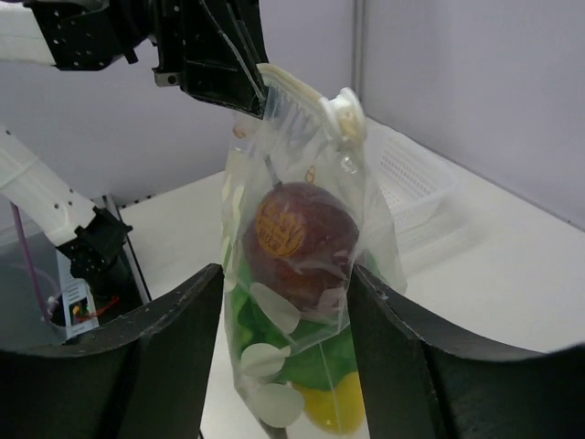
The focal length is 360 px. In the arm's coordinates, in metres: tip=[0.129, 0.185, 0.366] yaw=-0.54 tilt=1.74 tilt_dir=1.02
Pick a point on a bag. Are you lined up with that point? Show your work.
Bag: pixel (295, 305)
Going straight down, the gripper lands at: (285, 292)
Gap right in the image ≈ 0.004 m
Gap up in the image ≈ -0.003 m
Image right, in the arm's axes = (cos(yaw), sin(yaw)) = (cos(-0.54), sin(-0.54)) = (0.858, -0.514)
Image up, in the arm's axes = (-sin(yaw), cos(yaw)) = (0.514, 0.858)
Move = gap right · image right + gap up · image up = 0.004 · (0.858, -0.514) + (-0.003) · (0.514, 0.858) = (0.002, -0.005) m
Target = tip + move = (0.129, 0.185) + (0.002, -0.005) = (0.131, 0.180) m
Length of the move = √(0.002² + (-0.005)²) = 0.005 m
Lined up (within 0.02 m)? 0.005 < 0.02, so yes
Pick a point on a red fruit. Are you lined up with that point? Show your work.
Red fruit: pixel (312, 249)
Going straight down, the gripper lands at: (285, 292)
Gap right in the image ≈ 0.013 m
Gap up in the image ≈ 0.009 m
Image right, in the arm's axes = (cos(yaw), sin(yaw)) = (cos(-0.54), sin(-0.54)) = (0.858, -0.514)
Image up, in the arm's axes = (-sin(yaw), cos(yaw)) = (0.514, 0.858)
Move = gap right · image right + gap up · image up = 0.013 · (0.858, -0.514) + 0.009 · (0.514, 0.858) = (0.016, 0.001) m
Target = tip + move = (0.129, 0.185) + (0.016, 0.001) = (0.145, 0.186) m
Length of the move = √(0.016² + 0.001²) = 0.016 m
Lined up (within 0.02 m)? 0.016 < 0.02, so yes
